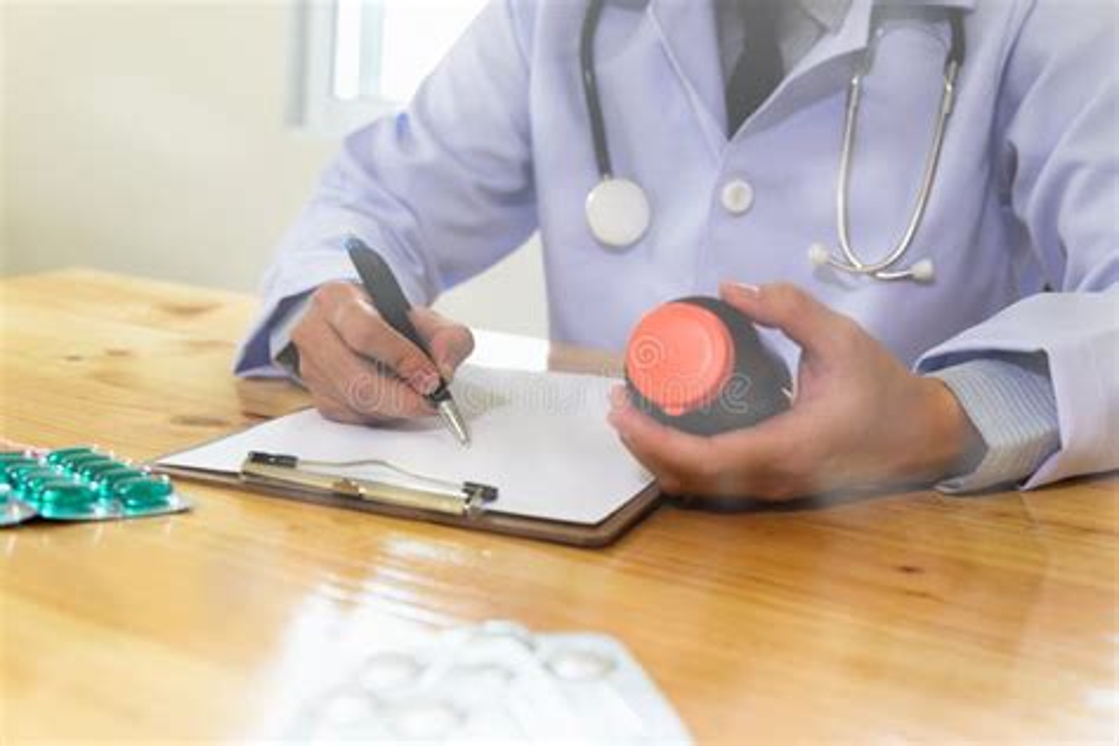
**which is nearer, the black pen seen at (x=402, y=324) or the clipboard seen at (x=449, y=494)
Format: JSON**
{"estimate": "clipboard"}

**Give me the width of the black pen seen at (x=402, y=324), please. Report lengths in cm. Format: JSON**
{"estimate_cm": 1.0}

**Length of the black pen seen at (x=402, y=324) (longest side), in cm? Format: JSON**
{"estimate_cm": 13.5}

